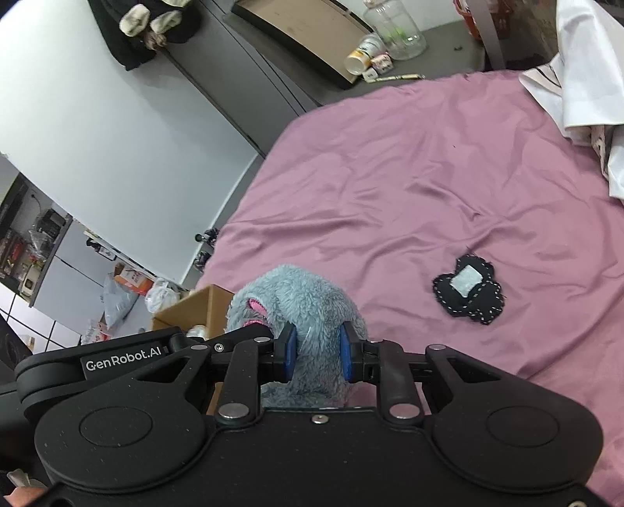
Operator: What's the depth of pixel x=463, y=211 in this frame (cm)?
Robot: 28.3 cm.
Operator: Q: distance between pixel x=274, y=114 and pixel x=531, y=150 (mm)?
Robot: Roughly 1353 mm.
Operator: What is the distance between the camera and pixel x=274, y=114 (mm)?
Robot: Looks like 1361 mm.
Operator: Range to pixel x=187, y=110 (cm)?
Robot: Estimated at 130.2 cm.
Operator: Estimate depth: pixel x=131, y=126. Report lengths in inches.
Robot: I'd estimate 43.2 in.
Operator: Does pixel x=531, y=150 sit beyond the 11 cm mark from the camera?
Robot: yes
